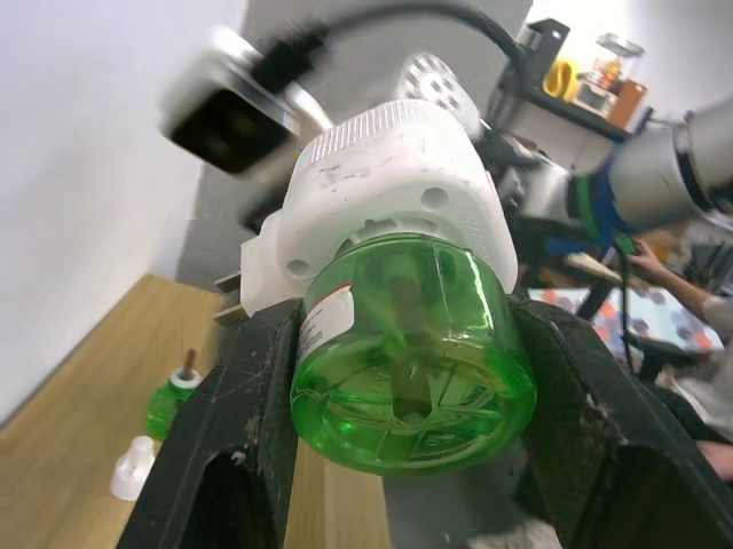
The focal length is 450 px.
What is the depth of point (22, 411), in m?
0.327
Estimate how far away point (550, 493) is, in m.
0.070
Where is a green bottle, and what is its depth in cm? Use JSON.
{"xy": [412, 355], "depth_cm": 6.9}
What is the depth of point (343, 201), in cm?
9.3
